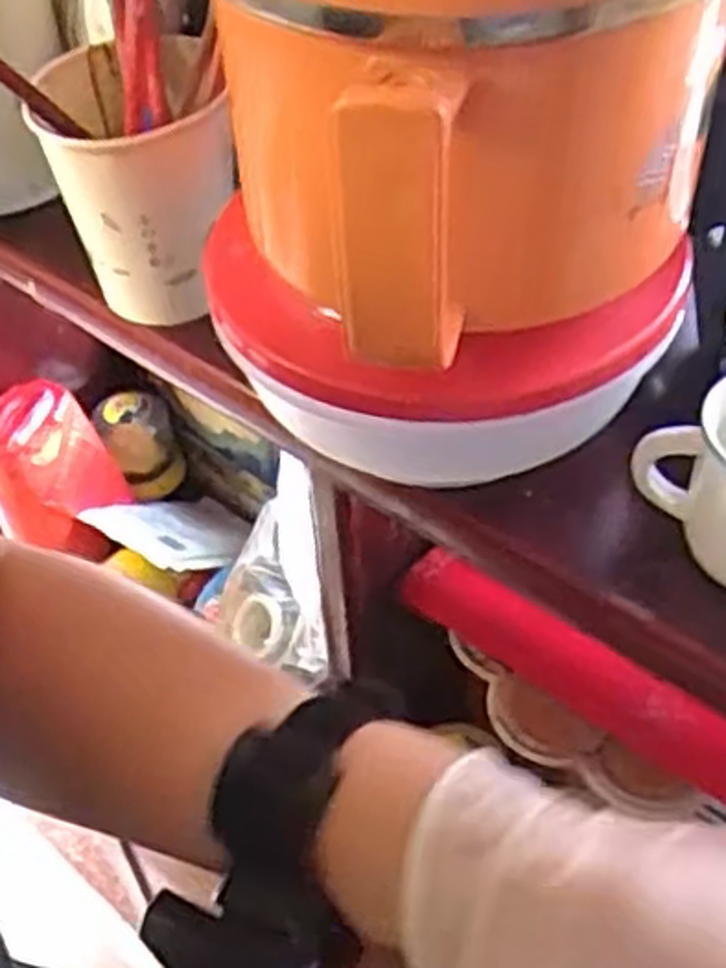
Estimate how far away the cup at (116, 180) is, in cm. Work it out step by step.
Endpoints: (82, 47), (203, 318)
True size ≈ 11.3 cm
Size in pixels = √((203 - 82)² + (318 - 47)²) = 297 px
Focal length ≈ 1130 px
Depth = focal length · true size / size in pixels = 1130 · 11.3 / 297 = 43.0 cm
